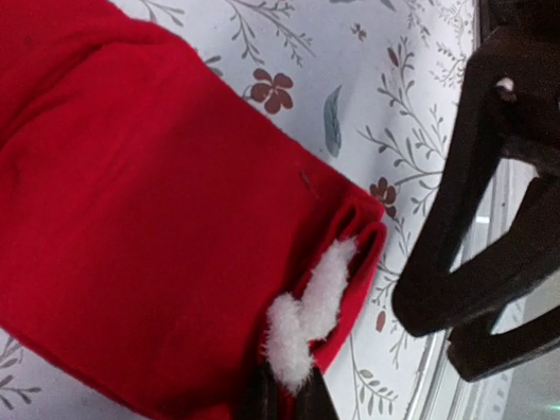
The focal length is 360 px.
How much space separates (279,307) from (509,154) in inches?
3.06

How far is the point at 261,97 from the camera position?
115mm

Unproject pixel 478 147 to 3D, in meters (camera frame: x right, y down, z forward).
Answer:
(0.050, -0.015, 0.081)

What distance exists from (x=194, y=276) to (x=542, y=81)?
0.097m

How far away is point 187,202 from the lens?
0.090 metres

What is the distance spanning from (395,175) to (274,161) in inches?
2.63

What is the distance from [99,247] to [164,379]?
0.036 metres

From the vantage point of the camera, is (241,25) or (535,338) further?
(241,25)

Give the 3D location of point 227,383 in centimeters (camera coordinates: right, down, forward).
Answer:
(-1.4, 4.6, 8.8)

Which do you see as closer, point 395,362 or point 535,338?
point 535,338

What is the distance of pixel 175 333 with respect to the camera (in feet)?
0.273

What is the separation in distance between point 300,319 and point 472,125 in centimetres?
6.7

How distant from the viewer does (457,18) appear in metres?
0.246

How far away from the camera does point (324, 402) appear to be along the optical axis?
73mm

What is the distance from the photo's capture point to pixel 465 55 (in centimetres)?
23.6

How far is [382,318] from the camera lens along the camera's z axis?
13.4 cm

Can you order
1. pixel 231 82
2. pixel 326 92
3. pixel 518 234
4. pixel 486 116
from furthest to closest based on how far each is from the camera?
pixel 326 92 → pixel 231 82 → pixel 486 116 → pixel 518 234

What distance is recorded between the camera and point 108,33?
0.077 m

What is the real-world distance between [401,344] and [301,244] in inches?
2.77

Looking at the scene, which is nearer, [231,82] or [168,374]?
[168,374]

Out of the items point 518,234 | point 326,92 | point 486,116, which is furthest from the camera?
point 326,92

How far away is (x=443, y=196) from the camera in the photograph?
0.082 meters

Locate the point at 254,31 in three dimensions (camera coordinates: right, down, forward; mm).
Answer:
(-9, -63, 117)
